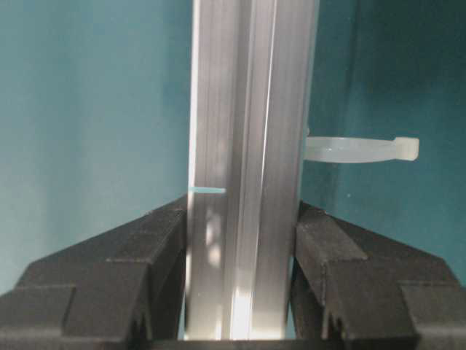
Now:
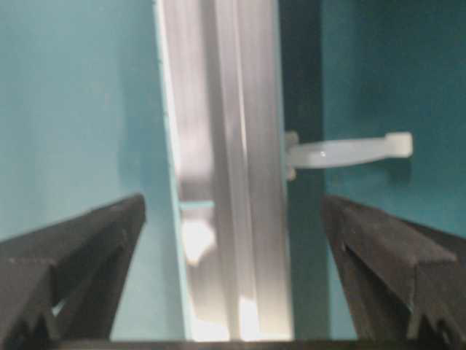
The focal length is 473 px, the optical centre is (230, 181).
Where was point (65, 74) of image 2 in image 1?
[113, 49]
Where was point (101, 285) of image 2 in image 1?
on the gripper
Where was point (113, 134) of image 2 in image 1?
[148, 104]
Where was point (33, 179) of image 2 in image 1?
[74, 137]
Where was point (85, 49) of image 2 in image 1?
[133, 29]
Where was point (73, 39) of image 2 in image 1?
[123, 20]
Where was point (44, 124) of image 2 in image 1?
[89, 90]
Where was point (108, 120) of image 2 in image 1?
[145, 92]
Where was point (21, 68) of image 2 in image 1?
[75, 40]
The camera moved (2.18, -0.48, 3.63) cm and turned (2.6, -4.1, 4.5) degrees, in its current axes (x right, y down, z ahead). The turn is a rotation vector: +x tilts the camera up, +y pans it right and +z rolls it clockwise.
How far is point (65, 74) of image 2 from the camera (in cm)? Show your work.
In image 1: (113, 49)
Lens distortion: small
Without the rotation = (113, 49) rotated by (-2.6, 4.1, -4.5) degrees = (141, 82)
Shift in x = 141 - 65 = 76 px
Pixels from centre = 141 - 230 = -89 px
Depth = (focal length · move right - pixels from centre · move ahead) / shift = (473 · 2.18 - (-89) · 3.63) / 76 = (1031.14 - (-323.07)) / 76 = 1354.21 / 76 = 17.8 cm
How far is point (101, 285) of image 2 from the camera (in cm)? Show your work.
In image 1: it moves with the camera, so can't triangulate
Estimated depth ≈ 12.6 cm
